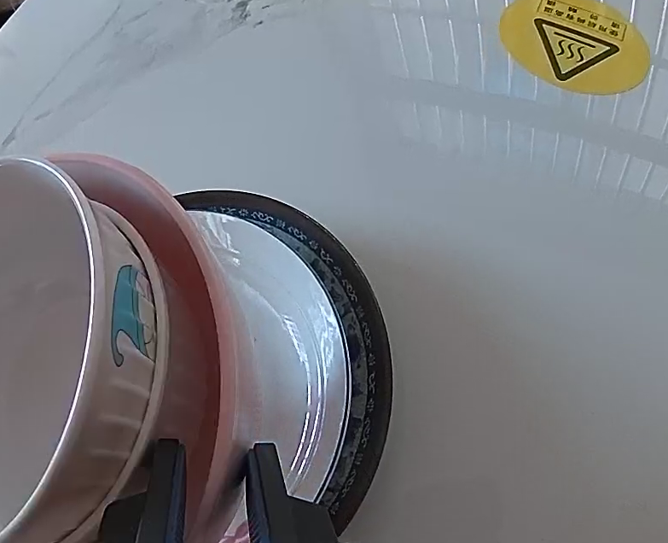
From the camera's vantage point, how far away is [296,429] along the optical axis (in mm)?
187

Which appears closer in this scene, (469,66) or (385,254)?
(385,254)

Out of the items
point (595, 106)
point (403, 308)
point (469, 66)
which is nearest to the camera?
point (403, 308)

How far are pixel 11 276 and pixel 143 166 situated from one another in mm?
183

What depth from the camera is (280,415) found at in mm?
191

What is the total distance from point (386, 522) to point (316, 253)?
0.113m

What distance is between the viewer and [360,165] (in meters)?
0.274

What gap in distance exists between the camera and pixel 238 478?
0.116m

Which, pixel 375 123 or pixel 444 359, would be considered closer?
pixel 444 359

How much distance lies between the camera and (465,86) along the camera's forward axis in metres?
0.283

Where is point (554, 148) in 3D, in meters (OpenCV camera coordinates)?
(0.117, -0.065, 0.253)

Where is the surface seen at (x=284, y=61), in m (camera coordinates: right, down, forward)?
(-0.027, -0.138, 0.326)

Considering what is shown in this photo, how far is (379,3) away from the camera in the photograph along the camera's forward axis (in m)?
0.331

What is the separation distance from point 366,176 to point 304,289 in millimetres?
89

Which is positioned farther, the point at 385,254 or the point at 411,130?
the point at 411,130

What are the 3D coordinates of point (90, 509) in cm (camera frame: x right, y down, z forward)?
(-5.2, 5.2, 9.7)

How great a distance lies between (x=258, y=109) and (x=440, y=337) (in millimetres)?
178

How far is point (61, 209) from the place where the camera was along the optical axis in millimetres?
132

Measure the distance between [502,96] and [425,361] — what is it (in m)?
0.156

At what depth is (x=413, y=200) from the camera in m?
0.258

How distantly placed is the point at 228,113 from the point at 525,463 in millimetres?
257

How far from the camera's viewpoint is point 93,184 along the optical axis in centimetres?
14.3

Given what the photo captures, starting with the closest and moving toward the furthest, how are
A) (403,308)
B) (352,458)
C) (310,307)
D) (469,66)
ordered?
1. (352,458)
2. (310,307)
3. (403,308)
4. (469,66)
